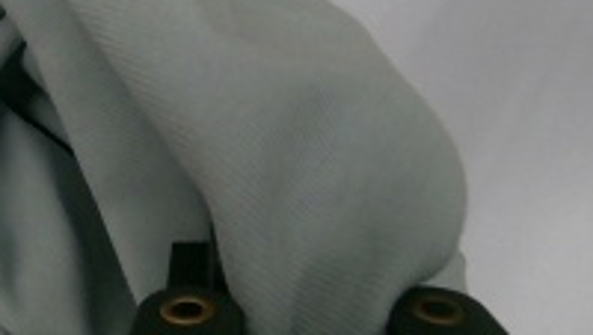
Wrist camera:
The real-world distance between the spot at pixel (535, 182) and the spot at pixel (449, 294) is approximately 19 centimetres.
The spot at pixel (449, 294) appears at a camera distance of 8 centimetres.
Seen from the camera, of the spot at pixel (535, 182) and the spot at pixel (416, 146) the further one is the spot at pixel (535, 182).
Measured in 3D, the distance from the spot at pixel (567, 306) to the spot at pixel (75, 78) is 21 centimetres.
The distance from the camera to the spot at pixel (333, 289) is 8 centimetres.
